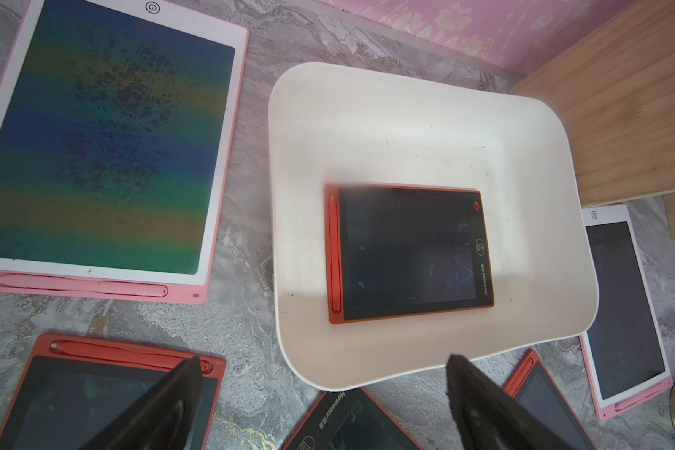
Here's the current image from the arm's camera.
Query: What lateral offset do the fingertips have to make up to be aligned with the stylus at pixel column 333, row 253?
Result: right: 1.1 cm
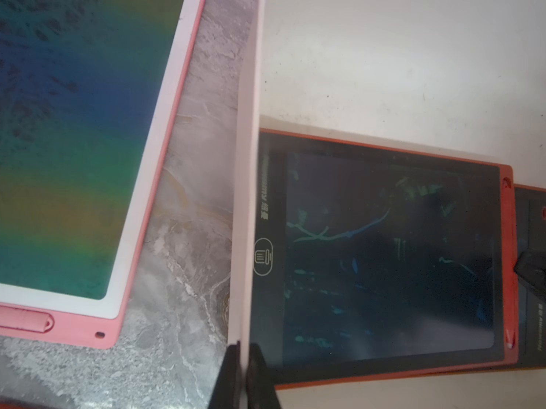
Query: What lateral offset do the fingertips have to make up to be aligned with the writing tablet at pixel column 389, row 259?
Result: right: 9.9 cm
